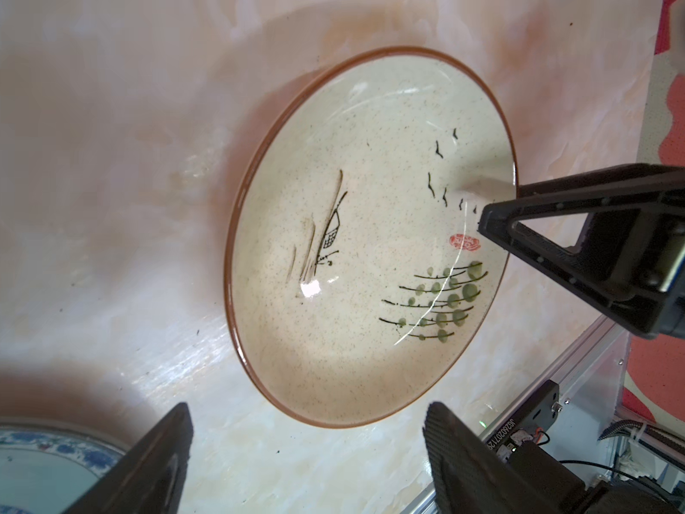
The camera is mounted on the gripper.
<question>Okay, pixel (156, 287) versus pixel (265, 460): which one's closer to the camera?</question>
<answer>pixel (156, 287)</answer>
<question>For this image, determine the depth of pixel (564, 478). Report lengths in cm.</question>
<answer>30.1 cm</answer>
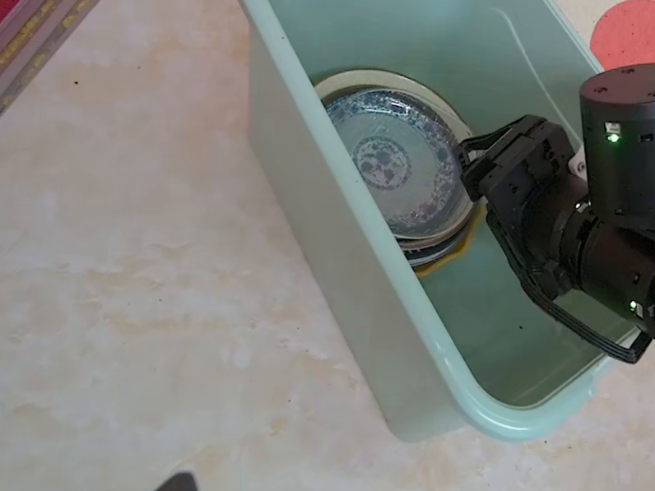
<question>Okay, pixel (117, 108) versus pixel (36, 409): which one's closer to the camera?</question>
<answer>pixel (36, 409)</answer>
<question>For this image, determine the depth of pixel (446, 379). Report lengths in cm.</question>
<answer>28.4 cm</answer>
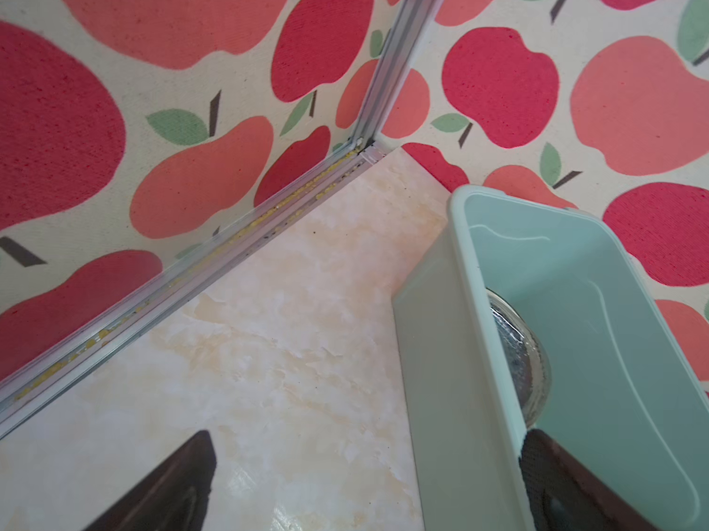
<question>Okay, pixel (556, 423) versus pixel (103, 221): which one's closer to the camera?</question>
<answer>pixel (103, 221)</answer>
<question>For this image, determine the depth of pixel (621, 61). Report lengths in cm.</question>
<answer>39.3 cm</answer>
